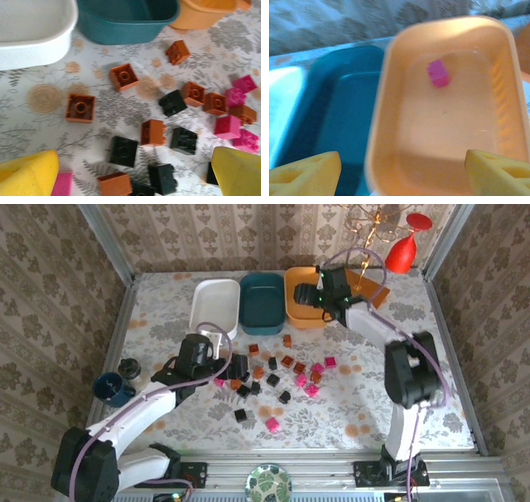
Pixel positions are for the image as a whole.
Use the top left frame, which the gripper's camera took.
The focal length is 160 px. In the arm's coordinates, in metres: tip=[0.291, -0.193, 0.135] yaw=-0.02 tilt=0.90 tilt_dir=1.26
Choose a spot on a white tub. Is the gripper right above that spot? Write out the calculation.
White tub: pixel (32, 45)
Where the gripper would land: (102, 161)
Error right in the image ≈ -0.084 m
Error up in the image ≈ 0.101 m
Image right, in the arm's axes = (cos(yaw), sin(yaw)) = (cos(-0.02), sin(-0.02)) = (1.000, -0.020)
Image up, in the arm's axes = (-sin(yaw), cos(yaw)) = (0.020, 1.000)
Move = error right × image right + error up × image up = -0.084 × (1.000, -0.020) + 0.101 × (0.020, 1.000) = (-0.082, 0.103) m
New position = tip + move = (0.291, -0.193) + (-0.082, 0.103) = (0.209, -0.090) m
Length of the move = √((-0.082)² + 0.103²) = 0.132 m
Lined up (within 0.02 m)? 0.132 ≥ 0.02, so no
